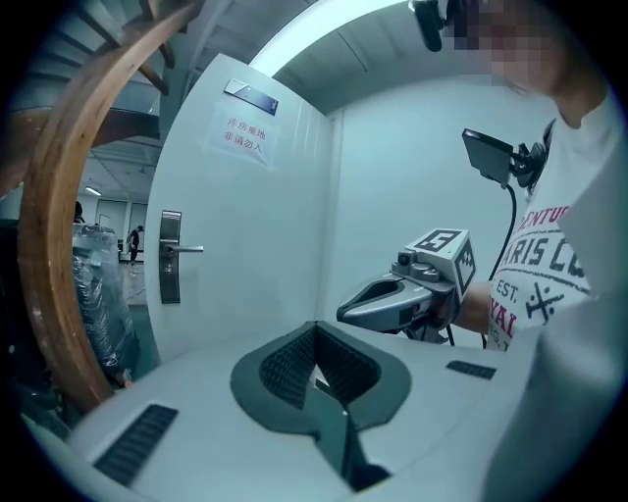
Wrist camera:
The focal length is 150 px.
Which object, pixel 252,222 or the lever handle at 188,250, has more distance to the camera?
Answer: Pixel 252,222 is deeper.
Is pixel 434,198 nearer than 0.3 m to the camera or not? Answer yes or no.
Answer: No
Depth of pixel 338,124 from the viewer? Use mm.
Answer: Looks like 882 mm.
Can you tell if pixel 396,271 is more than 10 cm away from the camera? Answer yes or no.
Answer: Yes
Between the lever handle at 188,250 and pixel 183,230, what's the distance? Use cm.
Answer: Around 9.6 cm, point to point.
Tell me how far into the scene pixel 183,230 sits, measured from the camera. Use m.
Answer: Pixel 183,230 sits about 0.437 m away.
